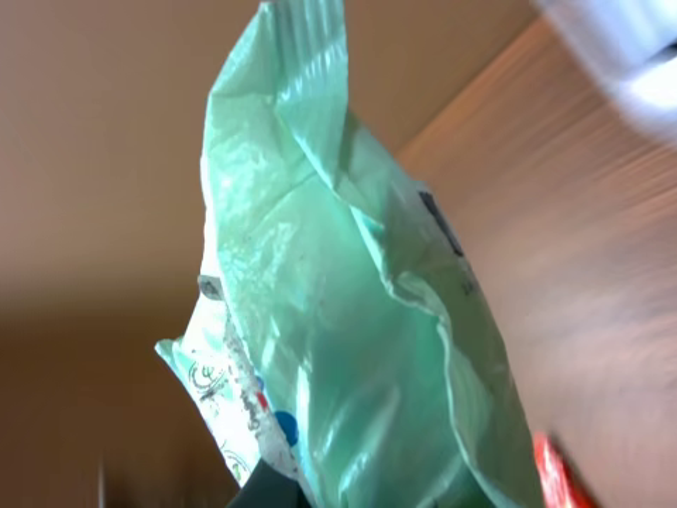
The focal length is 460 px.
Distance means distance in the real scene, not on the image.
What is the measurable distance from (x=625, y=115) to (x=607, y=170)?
35 millimetres

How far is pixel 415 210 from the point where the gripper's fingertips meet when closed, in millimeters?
46

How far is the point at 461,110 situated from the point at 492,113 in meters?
0.04

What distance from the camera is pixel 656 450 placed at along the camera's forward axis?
25.6 cm

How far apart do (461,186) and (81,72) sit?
0.32 metres

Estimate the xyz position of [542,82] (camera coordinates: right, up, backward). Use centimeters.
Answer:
(15.3, 12.8, -33.8)

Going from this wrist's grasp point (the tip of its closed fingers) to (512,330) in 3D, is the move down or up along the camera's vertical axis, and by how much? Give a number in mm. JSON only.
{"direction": "down", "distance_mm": 25}

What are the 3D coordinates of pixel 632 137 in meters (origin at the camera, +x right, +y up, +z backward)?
(0.181, 0.072, -0.277)

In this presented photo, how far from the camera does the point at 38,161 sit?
16.41 inches

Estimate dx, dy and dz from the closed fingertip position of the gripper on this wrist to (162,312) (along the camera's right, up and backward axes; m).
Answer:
(-0.312, -0.069, -0.719)

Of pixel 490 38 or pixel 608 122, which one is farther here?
pixel 490 38

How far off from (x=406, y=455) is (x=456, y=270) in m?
0.03

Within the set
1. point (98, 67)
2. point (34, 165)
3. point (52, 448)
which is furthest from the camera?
point (52, 448)

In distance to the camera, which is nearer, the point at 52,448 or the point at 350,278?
the point at 350,278

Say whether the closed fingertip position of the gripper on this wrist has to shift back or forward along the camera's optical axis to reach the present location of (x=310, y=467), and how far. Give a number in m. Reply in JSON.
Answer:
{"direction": "back", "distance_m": 0.029}

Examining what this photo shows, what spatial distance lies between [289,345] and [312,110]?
41mm

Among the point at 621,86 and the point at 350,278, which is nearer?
the point at 350,278

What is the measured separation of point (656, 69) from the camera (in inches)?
8.08

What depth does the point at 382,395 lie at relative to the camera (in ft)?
0.23

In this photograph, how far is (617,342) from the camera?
0.28 meters

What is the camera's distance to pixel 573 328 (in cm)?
30.6

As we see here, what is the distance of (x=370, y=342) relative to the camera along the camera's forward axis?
0.07m

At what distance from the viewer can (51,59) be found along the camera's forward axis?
1.034ft

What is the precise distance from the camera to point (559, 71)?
0.33m

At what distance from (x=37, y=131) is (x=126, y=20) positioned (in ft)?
0.49

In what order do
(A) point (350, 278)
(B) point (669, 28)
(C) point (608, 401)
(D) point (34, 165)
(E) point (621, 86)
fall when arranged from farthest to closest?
(D) point (34, 165)
(C) point (608, 401)
(E) point (621, 86)
(B) point (669, 28)
(A) point (350, 278)

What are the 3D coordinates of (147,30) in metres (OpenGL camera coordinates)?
(-0.127, 0.149, -0.303)
